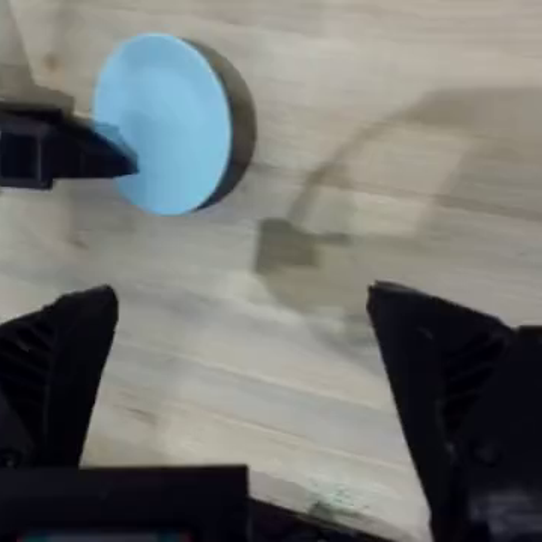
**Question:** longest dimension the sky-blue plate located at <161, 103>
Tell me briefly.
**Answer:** The overall length of the sky-blue plate located at <161, 103> works out to 11.6 centimetres.

